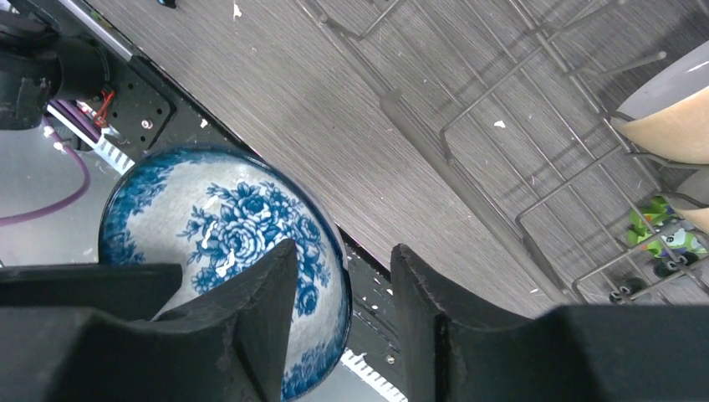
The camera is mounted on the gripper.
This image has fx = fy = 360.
the green owl toy at pixel (670,240) camera range (cm): 33.2
straight-line distance point (79,86) to the green owl toy at pixel (670,240) (cm): 58.9
depth of point (69,286) (cm): 14.0
point (257,75) / point (69,286) distance (cm): 28.5
point (360,36) depth (cm): 34.2
point (79,86) depth from viewpoint (cm): 35.8
